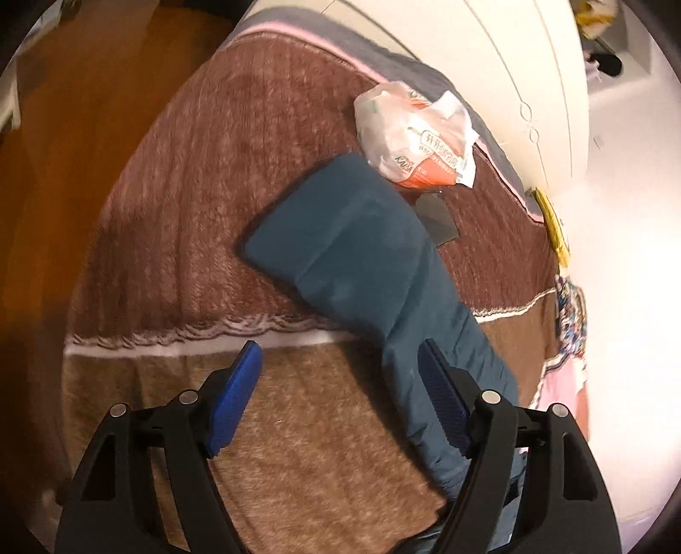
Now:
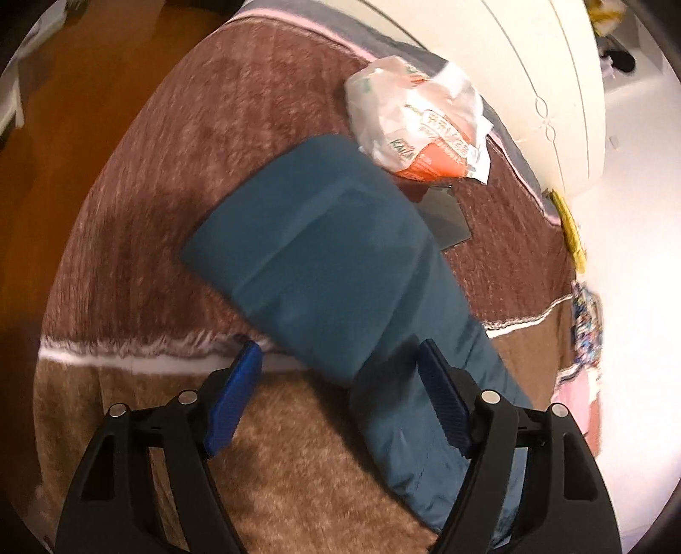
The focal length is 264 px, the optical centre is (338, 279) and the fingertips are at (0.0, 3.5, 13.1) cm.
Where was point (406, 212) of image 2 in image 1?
[410, 217]
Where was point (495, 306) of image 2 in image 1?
[481, 296]
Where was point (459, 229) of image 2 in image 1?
[448, 229]
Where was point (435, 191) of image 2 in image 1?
[427, 196]
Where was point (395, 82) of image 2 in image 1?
[399, 105]
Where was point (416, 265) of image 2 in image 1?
[419, 259]
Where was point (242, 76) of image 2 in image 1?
[268, 94]
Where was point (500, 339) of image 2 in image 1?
[487, 325]
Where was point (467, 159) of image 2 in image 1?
[456, 168]
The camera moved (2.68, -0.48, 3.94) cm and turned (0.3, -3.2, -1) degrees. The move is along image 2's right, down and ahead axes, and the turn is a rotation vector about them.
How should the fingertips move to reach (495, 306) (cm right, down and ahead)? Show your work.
In image 1: (481, 296)
Lens distortion: too large to triangulate
Depth by eye ≈ 29.2 cm
Right of the camera ≈ 20.0 cm
Down from the camera ≈ 3.4 cm
Offset = (right, down, depth) − fingertips = (20.0, 3.4, 29.2) − (0.0, 3.5, 13.1) = (20.0, -0.1, 16.1) cm
Between the fingers? no
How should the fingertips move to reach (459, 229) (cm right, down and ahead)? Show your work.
In image 1: (448, 229)
Lens distortion: small
Corrected for the turn = (448, 229) rotated by (-0.3, 3.2, 1) degrees = (466, 231)
Shift in x = 466 − 459 = 7 px, too small to triangulate
Depth by eye ≈ 27.0 cm
Right of the camera ≈ 13.6 cm
Down from the camera ≈ -5.5 cm
Offset = (right, down, depth) − fingertips = (13.6, -5.5, 27.0) − (0.0, 3.5, 13.1) = (13.6, -9.0, 13.9) cm
Between the fingers? no
